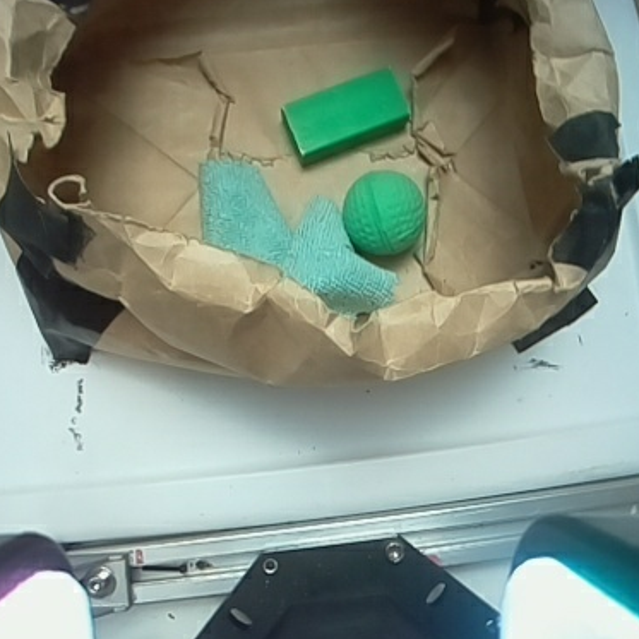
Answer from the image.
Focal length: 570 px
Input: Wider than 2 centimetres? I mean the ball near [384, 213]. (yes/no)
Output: Yes
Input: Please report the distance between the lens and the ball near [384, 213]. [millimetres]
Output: 266 millimetres
